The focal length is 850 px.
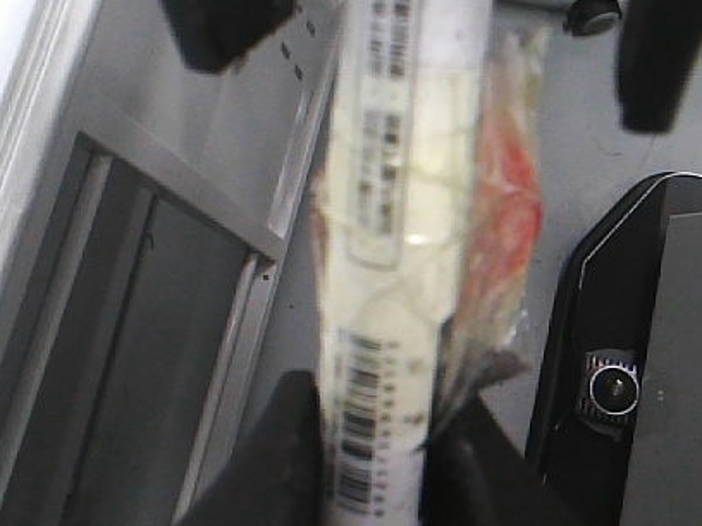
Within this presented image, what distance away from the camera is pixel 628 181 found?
1.071 meters

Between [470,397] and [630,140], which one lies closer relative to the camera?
[470,397]

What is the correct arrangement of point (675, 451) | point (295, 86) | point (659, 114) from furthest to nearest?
point (675, 451) > point (295, 86) > point (659, 114)

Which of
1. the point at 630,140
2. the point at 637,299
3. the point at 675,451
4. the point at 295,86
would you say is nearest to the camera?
the point at 295,86

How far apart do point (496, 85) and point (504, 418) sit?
100.4 cm

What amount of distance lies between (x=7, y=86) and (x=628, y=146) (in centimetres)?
94.1

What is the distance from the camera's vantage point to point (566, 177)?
1.082 meters

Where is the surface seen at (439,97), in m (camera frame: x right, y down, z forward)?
(0.007, -0.014, 0.070)

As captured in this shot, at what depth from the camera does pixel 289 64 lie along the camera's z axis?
640mm

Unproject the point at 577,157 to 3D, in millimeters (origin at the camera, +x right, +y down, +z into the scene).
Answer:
(293, -137, 1085)

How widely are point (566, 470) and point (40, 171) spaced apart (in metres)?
0.766

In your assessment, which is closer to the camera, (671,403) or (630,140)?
(671,403)

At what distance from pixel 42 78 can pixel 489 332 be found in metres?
0.221

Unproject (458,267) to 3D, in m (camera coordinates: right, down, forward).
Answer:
(0.010, 0.000, 0.080)

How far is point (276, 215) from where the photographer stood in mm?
685

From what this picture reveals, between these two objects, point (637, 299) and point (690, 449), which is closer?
point (690, 449)

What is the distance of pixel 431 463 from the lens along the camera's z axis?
0.099 meters

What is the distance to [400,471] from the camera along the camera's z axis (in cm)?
9.1

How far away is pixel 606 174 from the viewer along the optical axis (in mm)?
1077

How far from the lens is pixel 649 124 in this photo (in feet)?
0.257

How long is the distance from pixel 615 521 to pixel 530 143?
2.864ft

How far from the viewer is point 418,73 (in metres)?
0.069

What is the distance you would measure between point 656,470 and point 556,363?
21.9 centimetres
